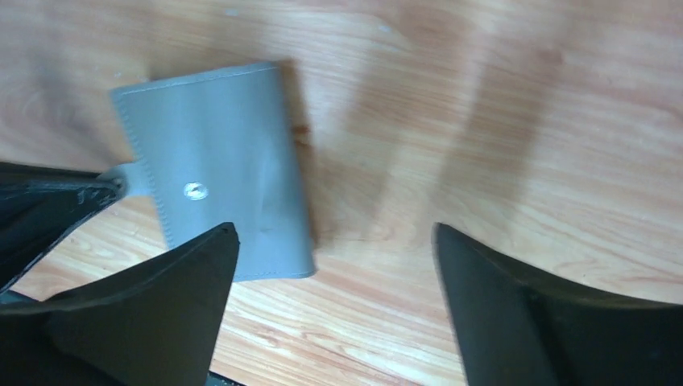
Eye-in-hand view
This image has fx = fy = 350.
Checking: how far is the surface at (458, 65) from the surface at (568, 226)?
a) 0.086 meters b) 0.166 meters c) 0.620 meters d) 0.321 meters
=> a
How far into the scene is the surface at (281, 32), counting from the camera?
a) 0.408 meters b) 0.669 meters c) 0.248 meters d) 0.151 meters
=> d
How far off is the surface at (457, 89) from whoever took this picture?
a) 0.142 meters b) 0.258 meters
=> a
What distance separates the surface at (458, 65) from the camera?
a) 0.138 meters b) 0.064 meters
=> a
